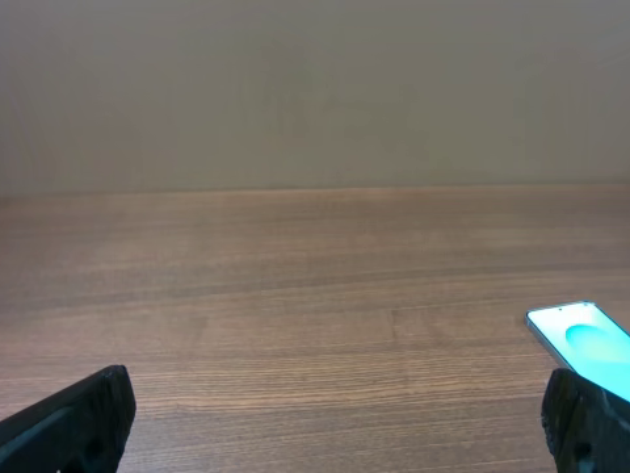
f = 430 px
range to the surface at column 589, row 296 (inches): 15.1
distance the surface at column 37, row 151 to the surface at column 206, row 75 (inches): 10.1
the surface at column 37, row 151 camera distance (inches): 23.4
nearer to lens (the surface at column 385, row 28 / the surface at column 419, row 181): surface at column 385, row 28
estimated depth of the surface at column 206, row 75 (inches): 21.6
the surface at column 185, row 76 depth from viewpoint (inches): 21.6
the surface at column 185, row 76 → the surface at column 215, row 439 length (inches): 17.3
